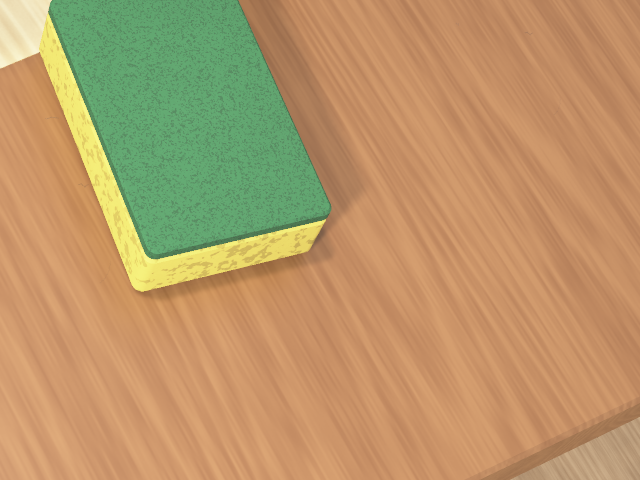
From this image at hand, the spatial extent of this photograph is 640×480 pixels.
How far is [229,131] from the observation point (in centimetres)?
65.4

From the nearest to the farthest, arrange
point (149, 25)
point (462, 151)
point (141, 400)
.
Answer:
point (141, 400) < point (149, 25) < point (462, 151)

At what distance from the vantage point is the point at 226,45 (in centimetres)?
67.3

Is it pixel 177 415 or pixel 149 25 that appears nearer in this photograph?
pixel 177 415

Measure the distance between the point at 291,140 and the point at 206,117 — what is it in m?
0.032

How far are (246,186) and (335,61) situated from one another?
0.100m

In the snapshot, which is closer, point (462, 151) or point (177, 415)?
point (177, 415)

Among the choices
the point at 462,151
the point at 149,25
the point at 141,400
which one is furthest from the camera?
the point at 462,151

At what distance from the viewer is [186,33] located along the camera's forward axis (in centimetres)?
67.1

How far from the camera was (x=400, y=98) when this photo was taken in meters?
0.723

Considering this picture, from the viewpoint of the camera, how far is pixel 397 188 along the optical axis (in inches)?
27.60

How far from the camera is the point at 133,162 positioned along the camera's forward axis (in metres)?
0.636

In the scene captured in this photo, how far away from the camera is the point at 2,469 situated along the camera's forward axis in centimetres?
60.0

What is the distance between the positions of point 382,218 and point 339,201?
0.058 feet

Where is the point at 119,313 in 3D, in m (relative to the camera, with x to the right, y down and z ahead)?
(-0.071, 0.026, 0.641)

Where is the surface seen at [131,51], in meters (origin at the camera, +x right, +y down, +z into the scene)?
(-0.069, -0.069, 0.660)

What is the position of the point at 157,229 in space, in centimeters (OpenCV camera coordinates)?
(-5.6, -0.4, 62.6)

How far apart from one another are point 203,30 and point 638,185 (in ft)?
0.630

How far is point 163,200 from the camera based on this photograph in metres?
0.632

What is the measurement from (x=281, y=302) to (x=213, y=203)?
0.049 m

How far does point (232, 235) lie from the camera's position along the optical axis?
63.4 cm

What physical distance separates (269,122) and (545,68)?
0.148 m
